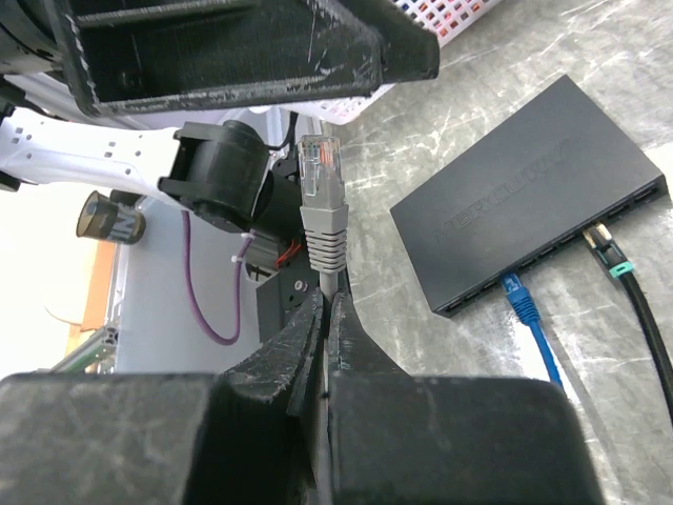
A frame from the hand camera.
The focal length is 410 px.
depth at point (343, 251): 5.3 inches
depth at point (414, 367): 12.5 inches
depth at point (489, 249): 11.0 inches
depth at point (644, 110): 10.3 inches
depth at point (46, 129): 14.9 inches
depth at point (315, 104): 16.2 inches
